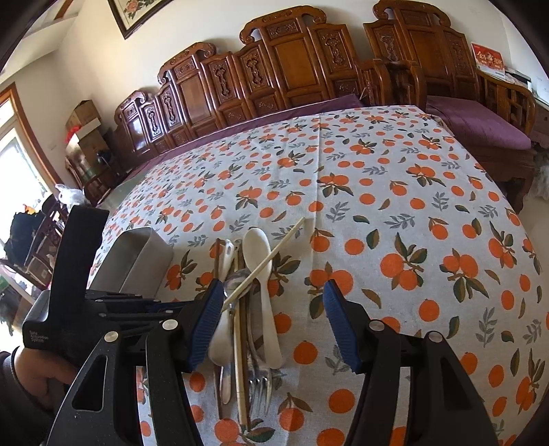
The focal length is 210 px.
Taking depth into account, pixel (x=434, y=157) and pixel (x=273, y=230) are 29.3 centimetres apart.
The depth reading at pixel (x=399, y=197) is 23.1 centimetres.
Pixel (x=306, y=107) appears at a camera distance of 96.5 centimetres.
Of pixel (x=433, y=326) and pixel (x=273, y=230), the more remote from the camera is pixel (x=273, y=230).
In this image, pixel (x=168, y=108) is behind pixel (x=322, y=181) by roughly 93.9 centimetres.
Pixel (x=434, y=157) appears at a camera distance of 25.7 centimetres.
